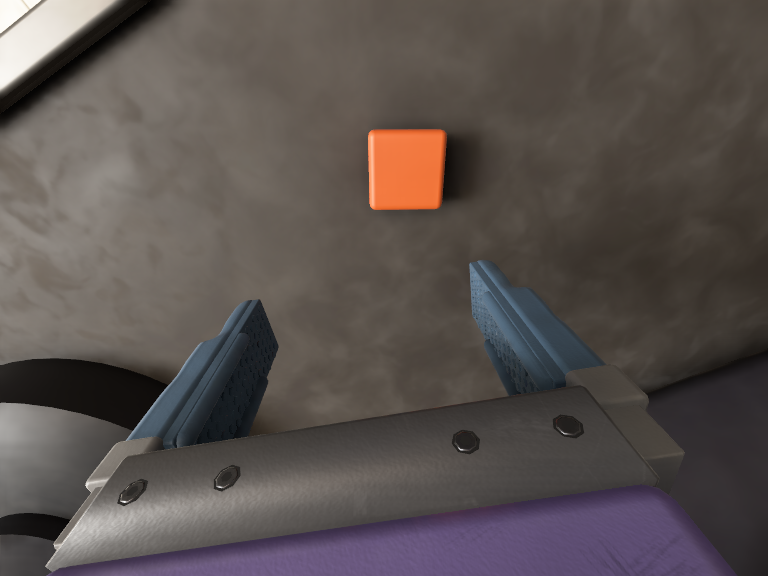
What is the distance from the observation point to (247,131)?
0.205 meters

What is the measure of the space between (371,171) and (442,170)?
43 mm

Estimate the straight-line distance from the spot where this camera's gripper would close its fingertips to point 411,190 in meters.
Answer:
0.086

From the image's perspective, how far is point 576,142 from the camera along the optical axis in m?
0.216

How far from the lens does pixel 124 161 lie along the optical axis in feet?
0.689

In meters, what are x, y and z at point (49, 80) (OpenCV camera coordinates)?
(-0.194, -0.120, 0.190)

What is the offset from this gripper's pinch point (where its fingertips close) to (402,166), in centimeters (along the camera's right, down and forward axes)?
(1.8, -8.1, 4.0)

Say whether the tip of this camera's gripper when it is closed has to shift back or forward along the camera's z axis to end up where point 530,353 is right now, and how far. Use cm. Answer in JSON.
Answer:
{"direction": "back", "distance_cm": 6.4}

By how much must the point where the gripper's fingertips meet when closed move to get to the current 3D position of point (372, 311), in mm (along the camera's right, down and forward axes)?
(-2, 10, 114)

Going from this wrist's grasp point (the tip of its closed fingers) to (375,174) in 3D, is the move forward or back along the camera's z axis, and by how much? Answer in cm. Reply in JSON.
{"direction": "forward", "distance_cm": 4.2}

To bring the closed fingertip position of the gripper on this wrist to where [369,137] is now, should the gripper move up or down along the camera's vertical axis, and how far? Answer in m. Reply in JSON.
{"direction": "up", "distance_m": 0.095}

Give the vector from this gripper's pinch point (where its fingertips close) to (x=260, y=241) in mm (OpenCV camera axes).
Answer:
(-83, -42, 84)

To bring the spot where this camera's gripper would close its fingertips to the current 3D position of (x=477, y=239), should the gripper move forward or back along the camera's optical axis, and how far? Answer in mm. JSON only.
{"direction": "forward", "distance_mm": 90}

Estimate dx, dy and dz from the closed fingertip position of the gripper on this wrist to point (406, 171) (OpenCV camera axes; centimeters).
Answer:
(2.0, -7.8, 4.2)

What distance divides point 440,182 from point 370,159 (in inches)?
1.75

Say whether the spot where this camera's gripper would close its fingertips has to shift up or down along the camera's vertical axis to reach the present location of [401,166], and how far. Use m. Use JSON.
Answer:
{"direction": "up", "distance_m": 0.081}

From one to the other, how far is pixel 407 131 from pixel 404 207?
4.3cm

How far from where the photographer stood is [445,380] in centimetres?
30.4

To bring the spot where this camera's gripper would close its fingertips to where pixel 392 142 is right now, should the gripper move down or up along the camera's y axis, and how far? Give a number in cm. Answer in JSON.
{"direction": "up", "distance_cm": 9.2}

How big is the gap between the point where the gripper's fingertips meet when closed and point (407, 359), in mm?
151
